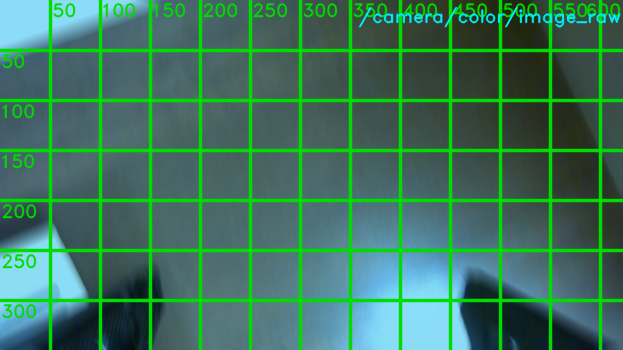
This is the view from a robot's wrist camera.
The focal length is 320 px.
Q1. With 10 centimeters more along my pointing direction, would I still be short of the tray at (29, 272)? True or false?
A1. true

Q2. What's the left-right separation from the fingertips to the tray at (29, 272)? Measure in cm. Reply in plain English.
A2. About 28 centimeters to the left.

